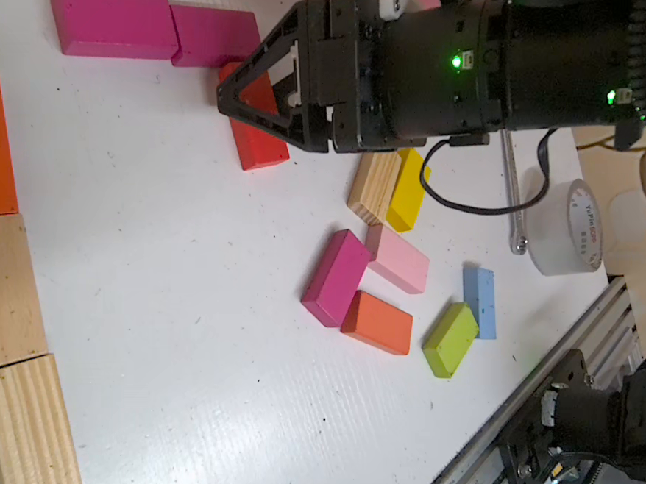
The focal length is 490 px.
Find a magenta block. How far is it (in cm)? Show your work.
Position in the image: (109, 23)
Edges: (54, 19), (173, 24)
Size in pixels = √((173 - 54)² + (24 - 19)²) = 119 px
Physical size ≈ 6.1 cm
Depth = focal length · physical size / size in pixels = 490 · 6.1 / 119 = 25.1 cm
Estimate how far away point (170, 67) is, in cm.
28.7
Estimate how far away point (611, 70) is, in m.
0.198
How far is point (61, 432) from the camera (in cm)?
21.5
